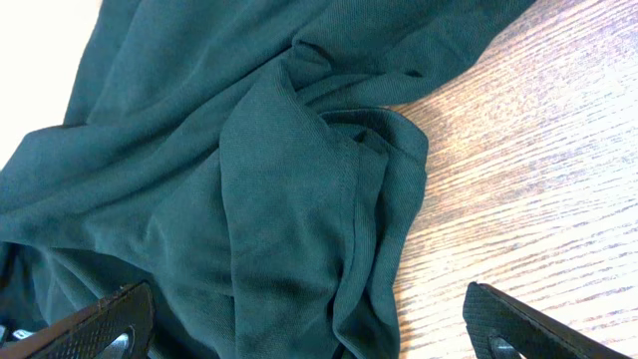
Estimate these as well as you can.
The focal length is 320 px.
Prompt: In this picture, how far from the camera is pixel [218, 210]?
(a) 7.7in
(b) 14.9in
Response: a

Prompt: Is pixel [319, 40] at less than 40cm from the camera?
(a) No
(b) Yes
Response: b

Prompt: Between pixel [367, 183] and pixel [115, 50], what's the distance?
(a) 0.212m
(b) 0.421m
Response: a

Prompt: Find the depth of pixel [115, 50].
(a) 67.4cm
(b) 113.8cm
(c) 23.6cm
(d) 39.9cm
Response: c

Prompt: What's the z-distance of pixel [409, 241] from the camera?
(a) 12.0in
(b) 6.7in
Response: b

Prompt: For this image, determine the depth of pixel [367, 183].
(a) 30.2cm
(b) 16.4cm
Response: b

